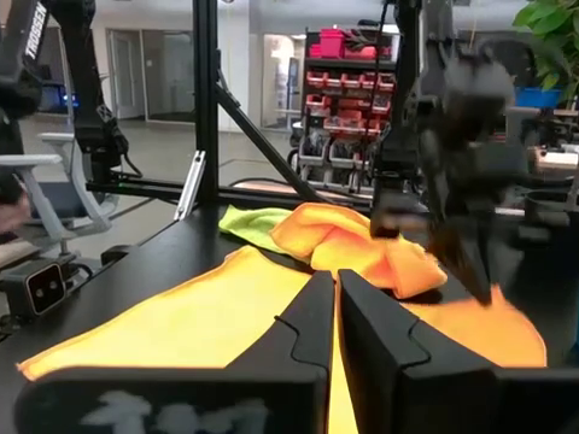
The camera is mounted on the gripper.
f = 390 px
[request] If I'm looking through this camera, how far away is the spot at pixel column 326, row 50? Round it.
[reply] About 2.37 m from the camera.
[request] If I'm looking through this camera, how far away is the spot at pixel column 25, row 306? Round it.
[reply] About 0.39 m from the camera.
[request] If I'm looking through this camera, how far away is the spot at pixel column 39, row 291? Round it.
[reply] About 0.40 m from the camera.
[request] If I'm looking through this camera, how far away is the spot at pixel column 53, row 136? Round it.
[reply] About 2.01 m from the camera.
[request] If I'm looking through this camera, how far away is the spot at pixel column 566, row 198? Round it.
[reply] About 0.58 m from the camera.
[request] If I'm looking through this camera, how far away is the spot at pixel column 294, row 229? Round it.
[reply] About 0.55 m from the camera.
